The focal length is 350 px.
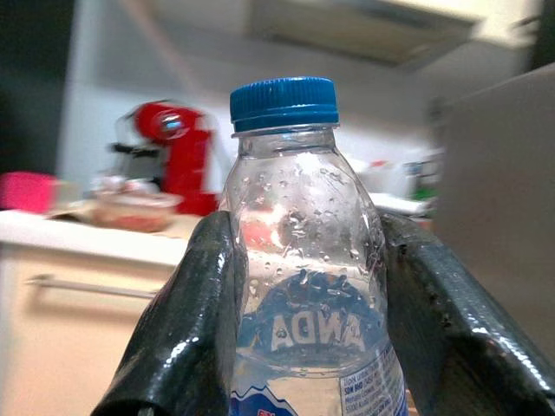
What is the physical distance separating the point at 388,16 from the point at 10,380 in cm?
103.9

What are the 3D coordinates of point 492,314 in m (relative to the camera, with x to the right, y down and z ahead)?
(0.035, 0.018, 0.056)

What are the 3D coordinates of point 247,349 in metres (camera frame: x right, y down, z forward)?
(-0.008, 0.038, 0.090)

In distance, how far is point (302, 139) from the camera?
0.288 ft

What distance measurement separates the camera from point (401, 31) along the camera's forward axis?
2.969ft

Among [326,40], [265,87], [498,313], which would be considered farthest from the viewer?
[326,40]

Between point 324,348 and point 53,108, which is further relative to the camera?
point 53,108

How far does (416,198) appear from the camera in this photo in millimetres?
959

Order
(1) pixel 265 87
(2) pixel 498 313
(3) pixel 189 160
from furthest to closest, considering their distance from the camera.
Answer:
(3) pixel 189 160 → (1) pixel 265 87 → (2) pixel 498 313

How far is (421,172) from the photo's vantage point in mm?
991

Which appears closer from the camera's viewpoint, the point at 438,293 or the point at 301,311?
the point at 438,293

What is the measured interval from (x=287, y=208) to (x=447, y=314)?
0.147 feet

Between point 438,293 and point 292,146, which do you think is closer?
point 438,293

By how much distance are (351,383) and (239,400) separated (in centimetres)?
3.0

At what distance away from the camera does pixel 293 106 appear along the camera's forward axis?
0.265 feet

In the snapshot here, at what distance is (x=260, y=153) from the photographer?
0.304 feet

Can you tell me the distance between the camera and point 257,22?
37.75 inches

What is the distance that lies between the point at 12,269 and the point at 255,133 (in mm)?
593

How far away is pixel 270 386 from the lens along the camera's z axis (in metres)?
0.091

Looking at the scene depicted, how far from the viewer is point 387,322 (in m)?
0.089

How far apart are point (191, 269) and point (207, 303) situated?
0.011m

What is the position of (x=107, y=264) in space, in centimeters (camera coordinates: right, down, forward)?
(-25.9, 9.2, 52.7)
